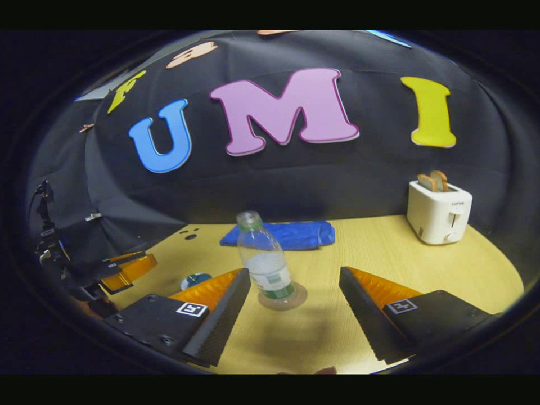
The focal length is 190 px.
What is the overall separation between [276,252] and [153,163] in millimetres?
607

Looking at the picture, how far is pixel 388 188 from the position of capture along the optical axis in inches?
18.61

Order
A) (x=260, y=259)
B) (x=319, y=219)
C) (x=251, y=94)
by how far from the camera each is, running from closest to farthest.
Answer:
(x=260, y=259) < (x=251, y=94) < (x=319, y=219)

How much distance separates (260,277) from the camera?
22.2cm

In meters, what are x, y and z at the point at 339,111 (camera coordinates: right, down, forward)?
(0.177, -0.279, 0.397)

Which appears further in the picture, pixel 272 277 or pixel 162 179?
pixel 162 179

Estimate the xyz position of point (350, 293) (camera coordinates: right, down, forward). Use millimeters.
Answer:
(58, 78, 107)

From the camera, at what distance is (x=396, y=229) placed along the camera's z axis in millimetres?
429

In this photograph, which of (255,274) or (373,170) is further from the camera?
(373,170)

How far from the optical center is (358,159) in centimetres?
45.2

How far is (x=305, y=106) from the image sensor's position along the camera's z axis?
413 mm

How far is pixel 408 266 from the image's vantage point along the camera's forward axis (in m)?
0.27

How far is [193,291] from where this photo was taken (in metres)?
0.10

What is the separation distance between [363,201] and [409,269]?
303mm

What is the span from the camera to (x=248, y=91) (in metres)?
0.42

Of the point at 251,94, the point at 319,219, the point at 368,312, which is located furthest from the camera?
the point at 319,219

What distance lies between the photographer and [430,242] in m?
0.30

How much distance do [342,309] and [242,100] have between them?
610mm

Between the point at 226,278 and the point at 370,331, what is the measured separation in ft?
0.37

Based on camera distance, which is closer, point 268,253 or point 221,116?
point 268,253

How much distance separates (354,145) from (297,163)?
0.17 m

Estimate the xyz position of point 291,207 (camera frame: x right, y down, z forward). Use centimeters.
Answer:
(7.1, 2.0, 58.8)

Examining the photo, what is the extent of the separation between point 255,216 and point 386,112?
0.48 m
